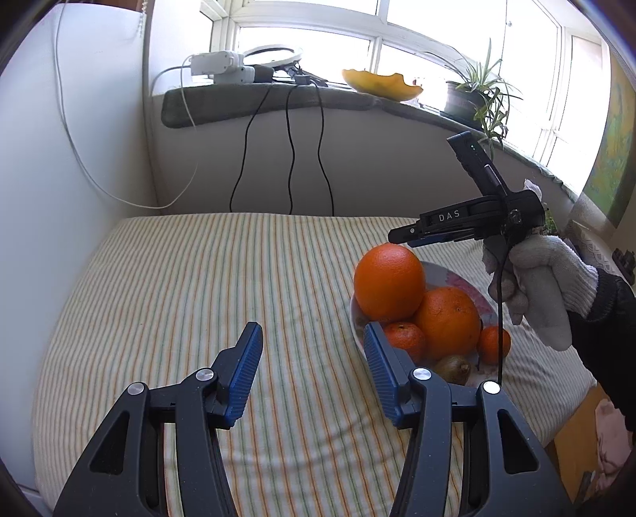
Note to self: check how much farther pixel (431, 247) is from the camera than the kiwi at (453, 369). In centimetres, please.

20.4 centimeters

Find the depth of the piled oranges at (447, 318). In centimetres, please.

17.6 centimeters

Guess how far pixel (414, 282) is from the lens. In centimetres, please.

18.5 centimeters

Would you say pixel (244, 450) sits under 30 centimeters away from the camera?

Yes

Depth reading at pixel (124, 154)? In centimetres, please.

30.3 centimeters

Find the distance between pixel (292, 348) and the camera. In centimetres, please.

21.0 centimeters

